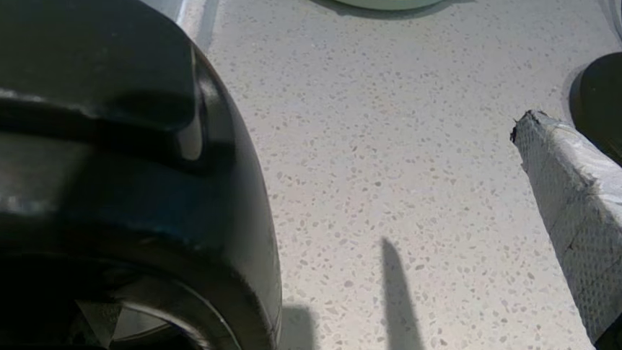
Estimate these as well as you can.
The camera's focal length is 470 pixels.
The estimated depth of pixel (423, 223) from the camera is 290 millimeters.
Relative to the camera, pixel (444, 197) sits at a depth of 302 millimeters.
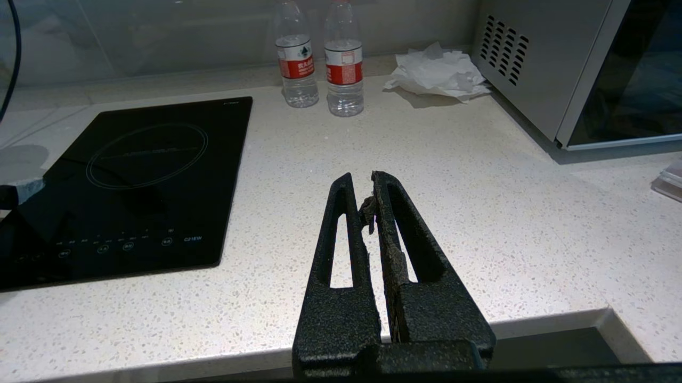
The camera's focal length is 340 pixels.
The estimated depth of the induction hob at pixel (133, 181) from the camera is 517 millimeters.
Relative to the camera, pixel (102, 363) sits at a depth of 321 millimeters.
